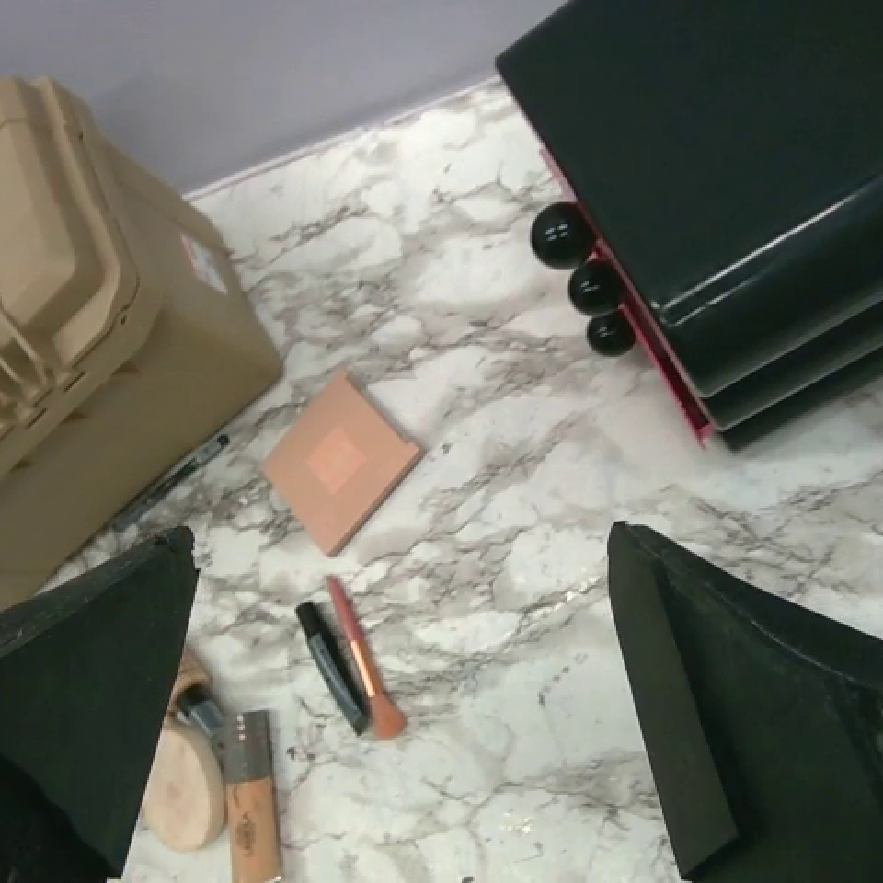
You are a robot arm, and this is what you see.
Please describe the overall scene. The photo looks down on a marble-patterned surface beside a plain, greyish wall, with dark gripper jaws at the lower left and lower right. A large tan case stands on the left, and a glossy black object with round black knobs and pink-red edges stands at the upper right. Between and below them lie a flat pinkish square item, a makeup brush, a dark tube and a few other cosmetic items.
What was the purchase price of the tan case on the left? The price of the tan case cannot be determined from the photo.
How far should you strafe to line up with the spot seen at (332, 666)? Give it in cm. left by 6.3 cm
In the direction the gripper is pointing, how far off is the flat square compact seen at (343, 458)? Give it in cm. 25.8 cm
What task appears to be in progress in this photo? Possibly sorting or tidying cosmetics.
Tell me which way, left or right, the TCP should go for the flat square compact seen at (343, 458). left
